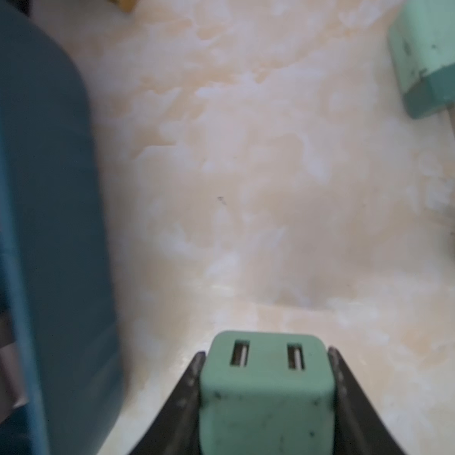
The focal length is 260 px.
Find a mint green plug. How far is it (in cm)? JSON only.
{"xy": [266, 413], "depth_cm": 6.4}
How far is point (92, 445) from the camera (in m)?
0.111
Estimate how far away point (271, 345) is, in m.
0.079
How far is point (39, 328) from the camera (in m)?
0.086
